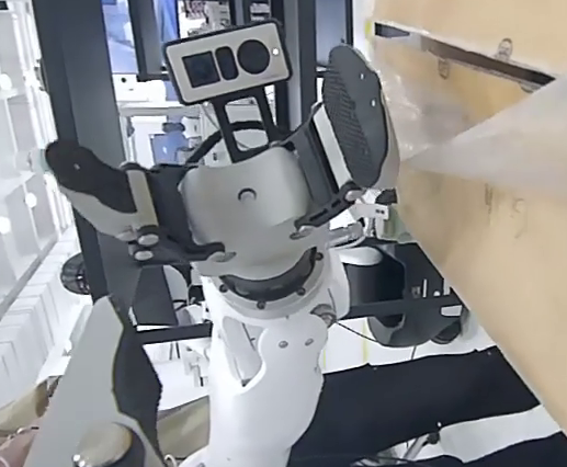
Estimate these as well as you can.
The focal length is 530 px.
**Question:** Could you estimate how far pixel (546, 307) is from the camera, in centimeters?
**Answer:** 16.9

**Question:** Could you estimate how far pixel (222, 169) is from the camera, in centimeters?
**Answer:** 26.1

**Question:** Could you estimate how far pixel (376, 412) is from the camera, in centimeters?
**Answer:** 92.9

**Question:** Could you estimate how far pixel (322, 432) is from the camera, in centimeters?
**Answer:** 89.7

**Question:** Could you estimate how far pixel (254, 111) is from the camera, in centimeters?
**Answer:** 33.2

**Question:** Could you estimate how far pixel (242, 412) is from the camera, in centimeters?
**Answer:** 42.5

